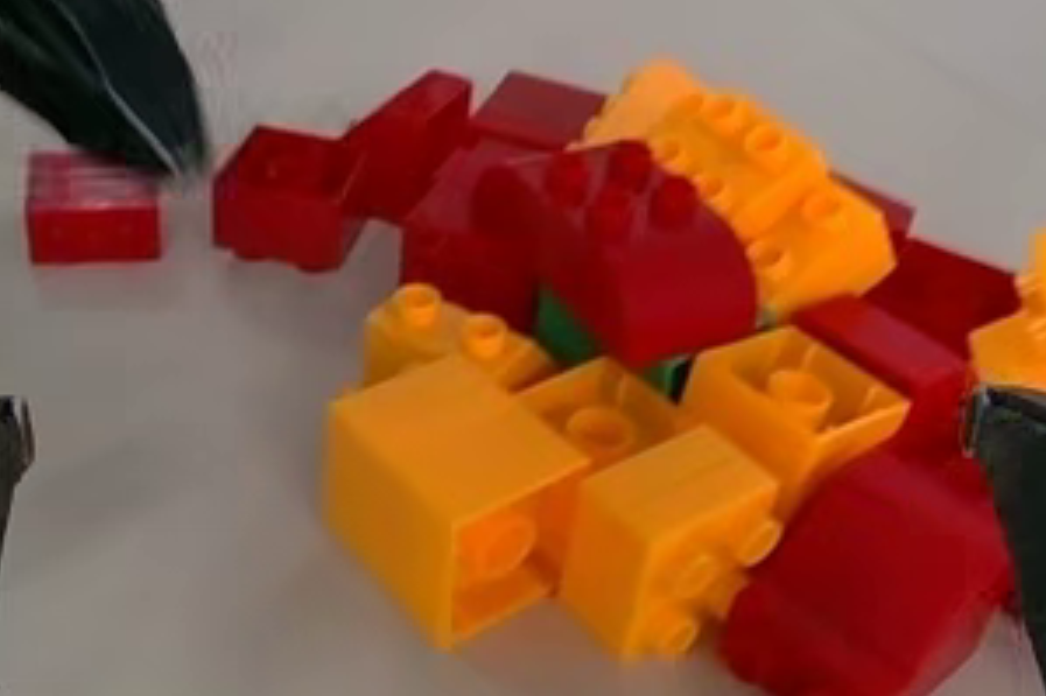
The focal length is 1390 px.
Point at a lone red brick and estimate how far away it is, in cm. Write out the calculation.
Position in the image: (92, 204)
Endpoints: (26, 209), (162, 209)
Apparent span = 162 − 26 = 136 px
True span ≈ 3.0 cm
Distance = focal length × true span / apparent span = 1390 × 3.0 / 136 = 30.7 cm
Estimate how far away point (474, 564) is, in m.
0.228
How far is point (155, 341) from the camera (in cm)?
29.9
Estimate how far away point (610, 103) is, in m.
0.355
